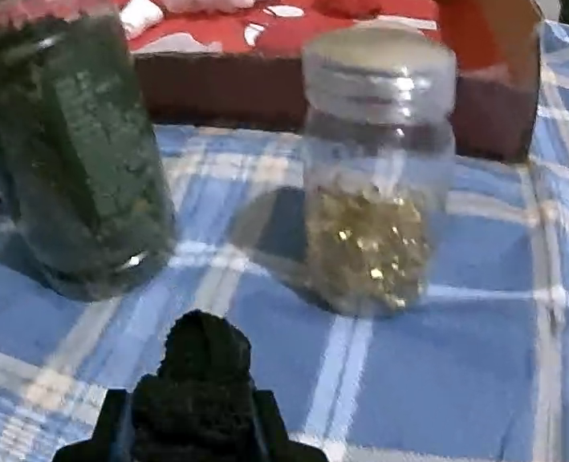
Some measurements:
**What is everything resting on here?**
A blue plaid cloth

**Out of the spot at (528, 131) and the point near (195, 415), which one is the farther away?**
I think the spot at (528, 131).

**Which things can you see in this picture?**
Two jars, a box with a red interior, a black fuzzy object

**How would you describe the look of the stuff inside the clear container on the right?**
Shiny, glittery and gold

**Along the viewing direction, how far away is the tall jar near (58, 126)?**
Its depth is about 11.9cm.

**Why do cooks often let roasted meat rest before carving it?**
So it keeps more of its juices

